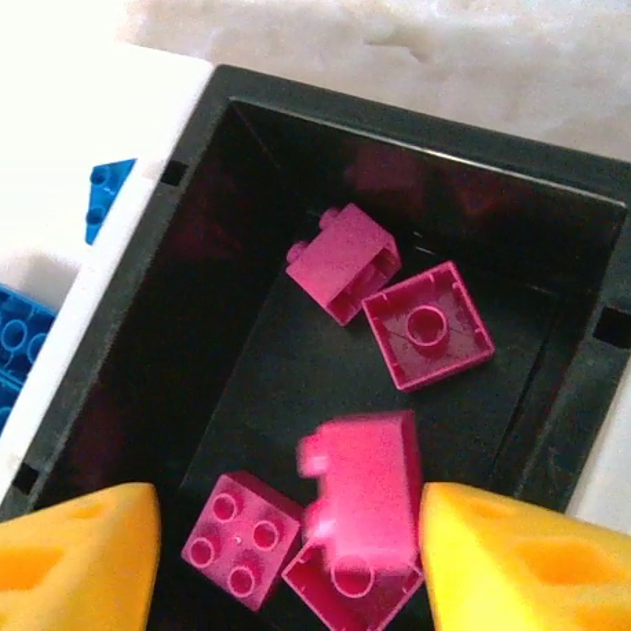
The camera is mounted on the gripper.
Operator: If this photo is mirrored horizontally, which side of the magenta brick at (x=352, y=258) will the pink lego at (x=241, y=542) be on, left or right?
[1] right
[2] left
Robot: 1
Operator: If the pink brick at (x=364, y=459) slides left in the image, does the sideways gap between it and the pink lego at (x=241, y=542) get smaller?
[1] yes
[2] no
Robot: 1
